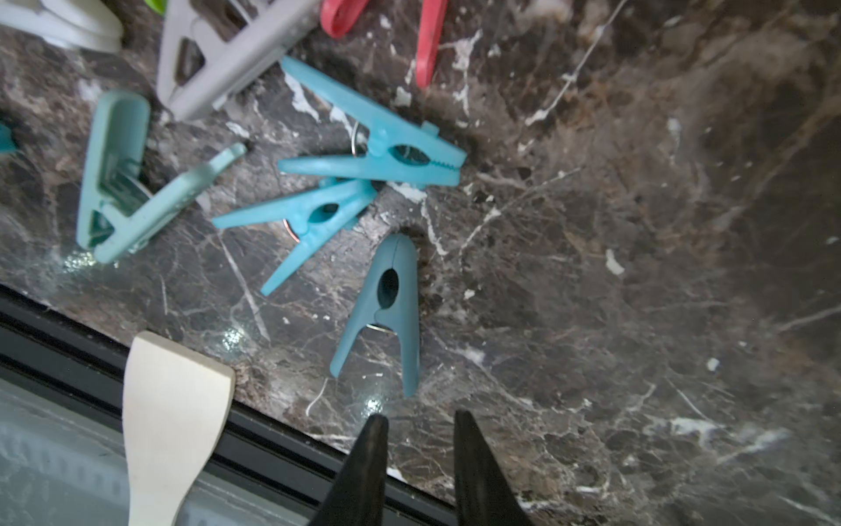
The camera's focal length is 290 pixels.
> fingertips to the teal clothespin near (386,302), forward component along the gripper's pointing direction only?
0.024 m.
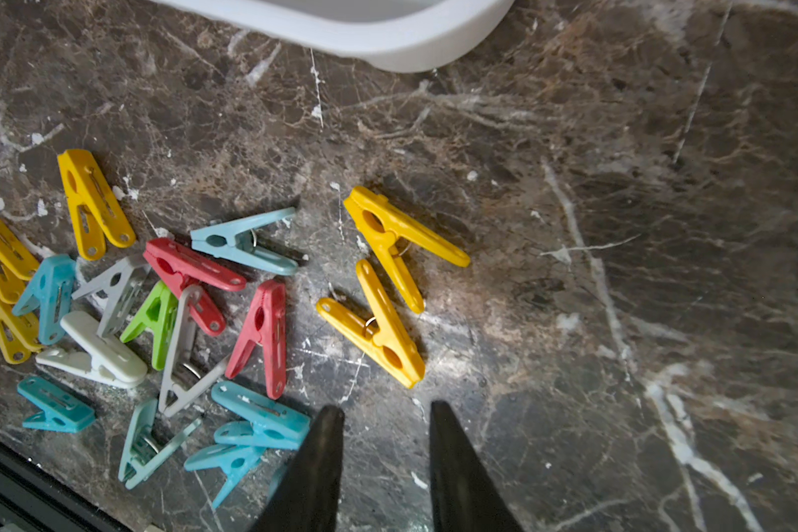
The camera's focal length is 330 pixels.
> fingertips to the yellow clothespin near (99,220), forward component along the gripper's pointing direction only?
0.098 m.
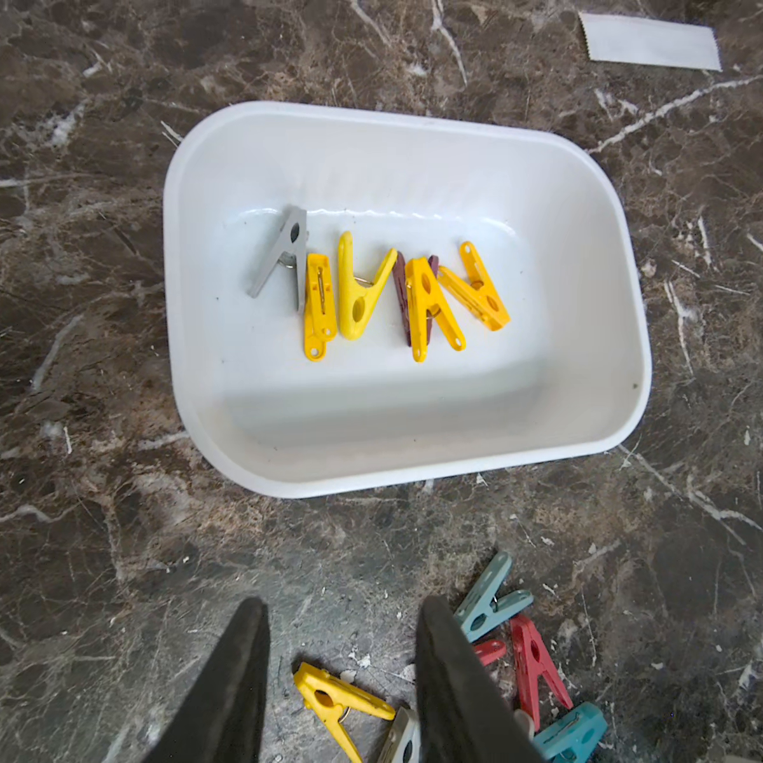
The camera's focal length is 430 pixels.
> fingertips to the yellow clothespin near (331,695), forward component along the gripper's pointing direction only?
0.062 m.
